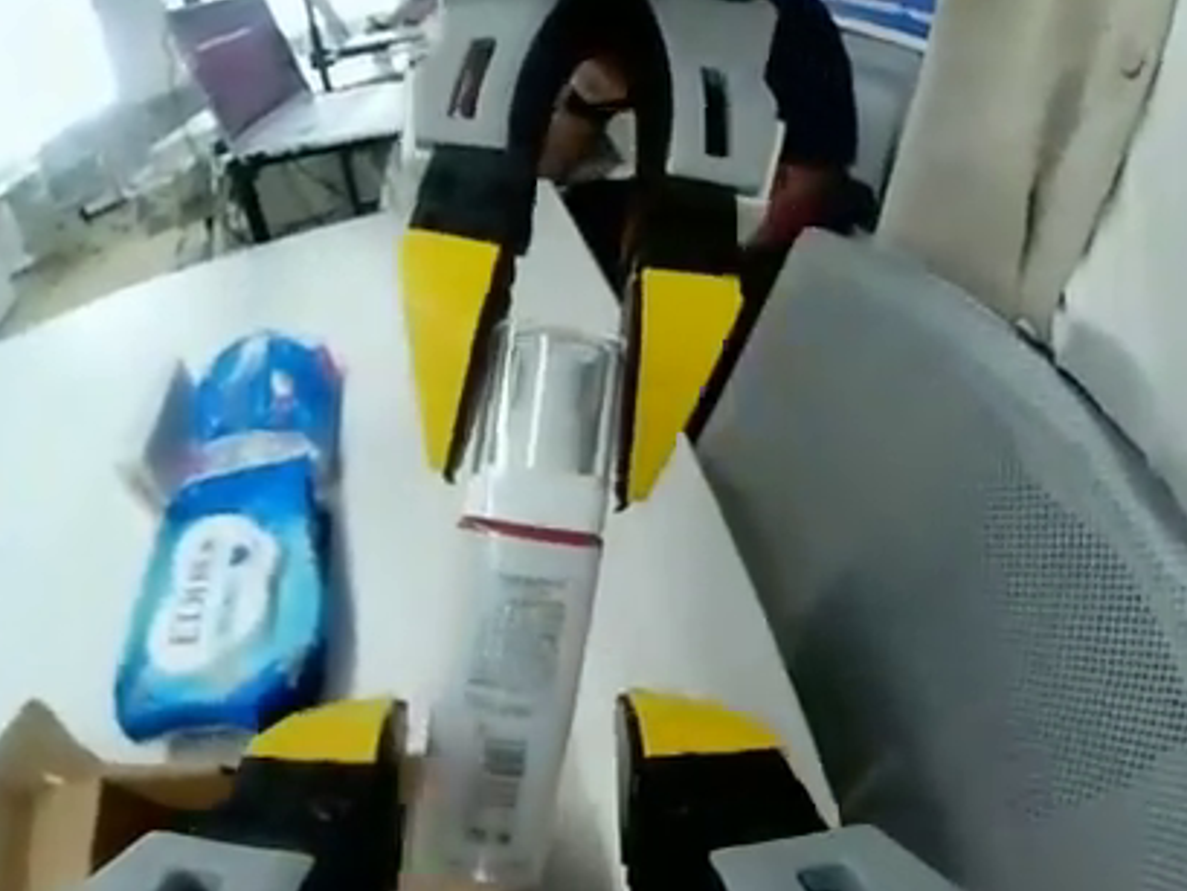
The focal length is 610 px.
Question: Regardless of apparent size in the photo, which is smaller, the white bottle or the blue soft tissue pack?
Answer: the white bottle

Question: Horizontal direction for moving the blue soft tissue pack to the white bottle? (left/right)
Answer: right

Question: The blue soft tissue pack is fixed. To meet it, should the white bottle go farther from the camera or closer to the camera? Reply with one of those two words.
Answer: farther

